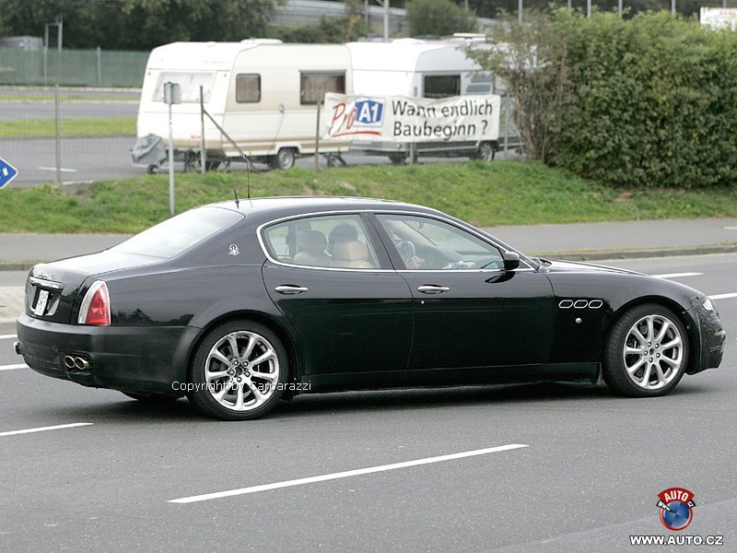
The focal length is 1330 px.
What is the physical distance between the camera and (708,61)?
28328 millimetres

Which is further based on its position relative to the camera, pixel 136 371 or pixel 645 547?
pixel 136 371

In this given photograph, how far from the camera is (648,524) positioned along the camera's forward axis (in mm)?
6172

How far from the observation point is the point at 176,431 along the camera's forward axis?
8297 mm

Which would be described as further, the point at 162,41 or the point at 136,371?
the point at 162,41

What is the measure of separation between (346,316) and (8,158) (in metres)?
23.9

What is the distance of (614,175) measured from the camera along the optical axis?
91.9ft

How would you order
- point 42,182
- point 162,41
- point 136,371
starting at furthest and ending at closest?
point 162,41, point 42,182, point 136,371

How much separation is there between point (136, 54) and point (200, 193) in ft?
154

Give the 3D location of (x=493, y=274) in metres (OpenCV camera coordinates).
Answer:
(0.86, -0.02, 9.15)

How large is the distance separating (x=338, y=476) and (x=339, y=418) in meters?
1.72

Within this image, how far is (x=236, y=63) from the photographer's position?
29.2 m

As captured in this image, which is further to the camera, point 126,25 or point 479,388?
point 126,25

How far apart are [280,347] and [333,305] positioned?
447mm

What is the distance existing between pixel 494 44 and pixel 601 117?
9.04ft

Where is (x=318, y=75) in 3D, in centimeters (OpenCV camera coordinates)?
(-117, -468, 3097)

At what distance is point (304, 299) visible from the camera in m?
8.62

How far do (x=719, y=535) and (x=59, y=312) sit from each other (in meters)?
4.38

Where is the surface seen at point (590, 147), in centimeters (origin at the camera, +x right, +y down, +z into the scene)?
(468, -272, 2816)

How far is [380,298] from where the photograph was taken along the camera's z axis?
346 inches

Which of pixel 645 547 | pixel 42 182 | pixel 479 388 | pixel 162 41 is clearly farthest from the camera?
pixel 162 41

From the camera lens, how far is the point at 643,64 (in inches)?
1087

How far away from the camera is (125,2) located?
241ft
